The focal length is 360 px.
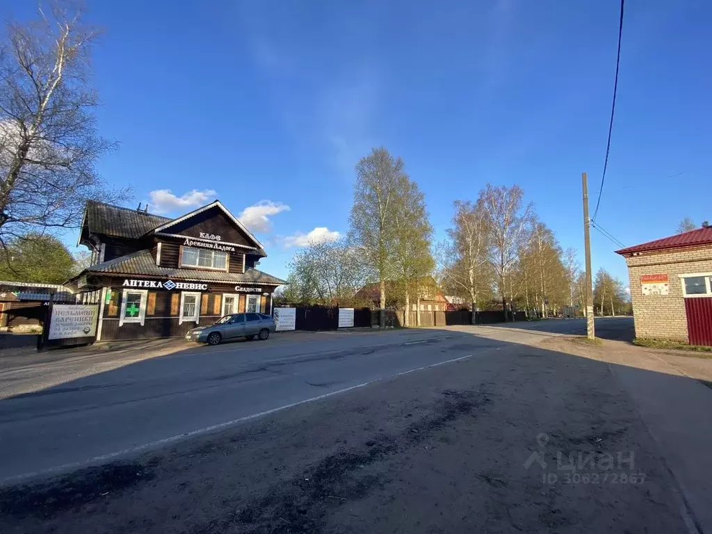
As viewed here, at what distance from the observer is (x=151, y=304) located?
21422 millimetres

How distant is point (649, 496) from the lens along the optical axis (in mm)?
3537

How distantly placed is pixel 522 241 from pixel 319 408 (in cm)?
4261

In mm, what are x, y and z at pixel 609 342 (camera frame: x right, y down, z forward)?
(13304, 3960, 18688)

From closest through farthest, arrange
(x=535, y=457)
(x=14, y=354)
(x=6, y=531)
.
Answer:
(x=6, y=531) < (x=535, y=457) < (x=14, y=354)

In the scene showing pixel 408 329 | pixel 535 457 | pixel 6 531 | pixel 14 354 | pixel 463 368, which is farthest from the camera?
pixel 408 329

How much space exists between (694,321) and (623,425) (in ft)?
51.0

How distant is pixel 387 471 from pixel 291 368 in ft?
23.4

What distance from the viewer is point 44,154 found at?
17.9 metres

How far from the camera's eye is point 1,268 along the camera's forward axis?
68.8 feet

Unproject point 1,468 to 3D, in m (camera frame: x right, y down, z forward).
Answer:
(-4.01, 2.29, 4.03)

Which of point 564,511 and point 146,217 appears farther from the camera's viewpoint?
point 146,217

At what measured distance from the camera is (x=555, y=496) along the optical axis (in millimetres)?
3477

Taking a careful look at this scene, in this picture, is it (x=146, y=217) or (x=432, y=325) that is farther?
(x=432, y=325)

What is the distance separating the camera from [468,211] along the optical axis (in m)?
42.3

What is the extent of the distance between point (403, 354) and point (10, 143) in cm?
2085

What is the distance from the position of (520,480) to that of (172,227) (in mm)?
24483

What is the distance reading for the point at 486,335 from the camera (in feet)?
76.1

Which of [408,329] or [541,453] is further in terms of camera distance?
[408,329]

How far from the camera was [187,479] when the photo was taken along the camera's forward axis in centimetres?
376

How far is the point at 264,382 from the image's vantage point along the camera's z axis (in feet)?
28.6

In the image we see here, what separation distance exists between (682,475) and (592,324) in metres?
17.2

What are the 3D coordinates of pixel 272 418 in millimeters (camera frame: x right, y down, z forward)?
(-1366, 2477, 5805)
